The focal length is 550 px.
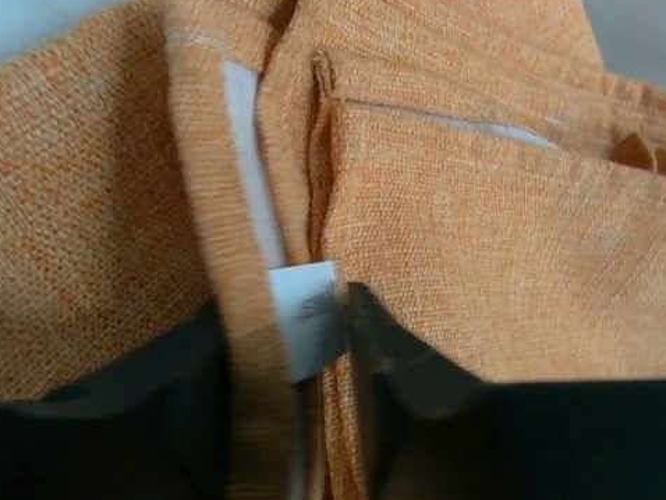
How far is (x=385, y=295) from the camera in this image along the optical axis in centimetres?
16.9

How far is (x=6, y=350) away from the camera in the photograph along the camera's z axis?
11.1 cm

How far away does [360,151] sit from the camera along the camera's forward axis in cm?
15.9

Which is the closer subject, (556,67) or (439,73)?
(439,73)

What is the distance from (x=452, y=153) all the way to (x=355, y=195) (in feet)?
0.148

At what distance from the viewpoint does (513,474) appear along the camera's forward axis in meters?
0.040

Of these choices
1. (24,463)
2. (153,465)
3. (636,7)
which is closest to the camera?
(24,463)

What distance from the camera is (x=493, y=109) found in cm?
20.4

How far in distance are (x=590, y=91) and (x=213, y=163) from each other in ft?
0.627

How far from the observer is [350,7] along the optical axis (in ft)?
0.527

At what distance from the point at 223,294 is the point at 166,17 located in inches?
2.61

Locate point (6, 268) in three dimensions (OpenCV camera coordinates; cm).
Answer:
(-6.8, 0.4, 11.2)

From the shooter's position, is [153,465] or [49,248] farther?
[49,248]

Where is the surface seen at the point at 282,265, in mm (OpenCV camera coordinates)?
(-13, 4, 142)

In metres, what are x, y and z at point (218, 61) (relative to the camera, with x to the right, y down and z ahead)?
(-0.028, -0.045, 0.129)

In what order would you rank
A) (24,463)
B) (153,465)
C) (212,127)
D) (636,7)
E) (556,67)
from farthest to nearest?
(636,7), (556,67), (212,127), (153,465), (24,463)

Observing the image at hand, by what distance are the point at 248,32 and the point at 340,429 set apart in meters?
0.106

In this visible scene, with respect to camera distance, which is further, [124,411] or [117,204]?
[117,204]

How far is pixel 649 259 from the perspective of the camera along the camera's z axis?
23.5cm

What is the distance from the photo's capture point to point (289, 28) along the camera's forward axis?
0.149 m

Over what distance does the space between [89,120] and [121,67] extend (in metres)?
0.015

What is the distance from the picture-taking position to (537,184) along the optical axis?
205 mm

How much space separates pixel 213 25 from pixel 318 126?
4.0 centimetres
